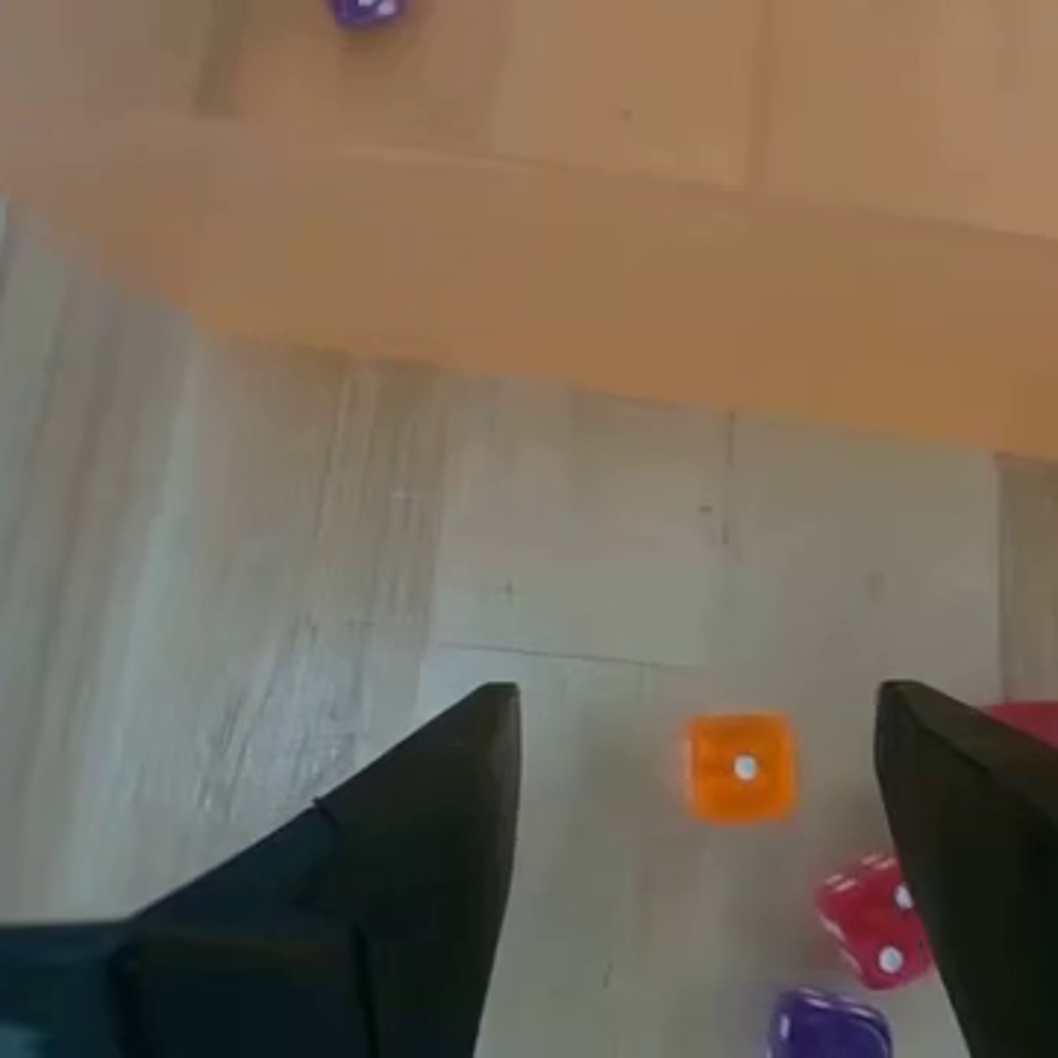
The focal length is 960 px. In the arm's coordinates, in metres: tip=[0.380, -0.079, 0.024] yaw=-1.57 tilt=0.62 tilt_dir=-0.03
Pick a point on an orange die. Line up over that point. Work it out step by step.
Orange die: pixel (739, 768)
Going straight down, the gripper lands at: (694, 721)
Offset right in the image ~ 0.006 m
Offset up in the image ~ -0.006 m
Image right, in the arm's axes = (cos(yaw), sin(yaw)) = (cos(-1.57), sin(-1.57)) = (0.001, -1.000)
Image up, in the arm's axes = (-sin(yaw), cos(yaw)) = (1.000, 0.001)
Move = offset right * image right + offset up * image up = 0.006 * (0.001, -1.000) + (-0.006) * (1.000, 0.001) = (-0.006, -0.006) m
Goal = tip + move = (0.380, -0.079) + (-0.006, -0.006) = (0.374, -0.085) m
Length of the move = sqrt((-0.006)**2 + (-0.006)**2) = 0.008 m
Already lined up (within 0.02 m)? 0.008 < 0.02, so yes
